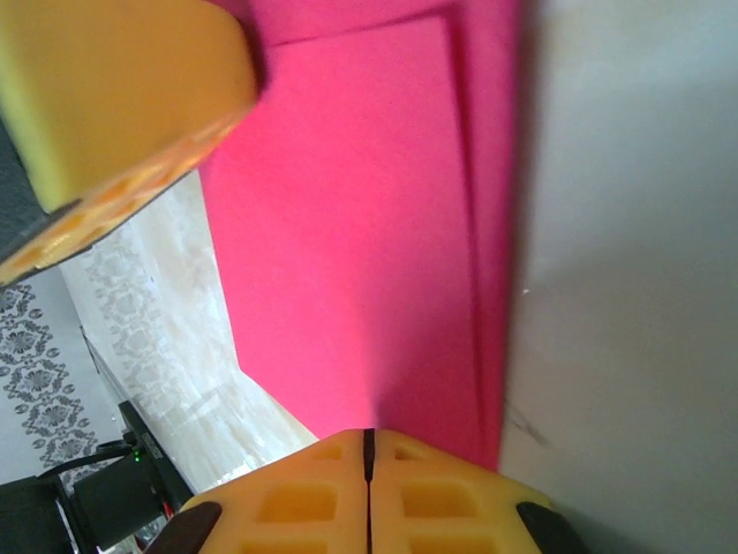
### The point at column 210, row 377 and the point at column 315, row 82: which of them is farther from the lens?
the point at column 210, row 377

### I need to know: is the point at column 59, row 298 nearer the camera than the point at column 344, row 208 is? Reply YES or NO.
NO

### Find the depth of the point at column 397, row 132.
about 6.2 cm

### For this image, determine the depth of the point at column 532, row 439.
about 6.3 cm

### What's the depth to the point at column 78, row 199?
about 6.3 cm

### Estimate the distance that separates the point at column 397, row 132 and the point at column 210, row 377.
about 15.3 cm

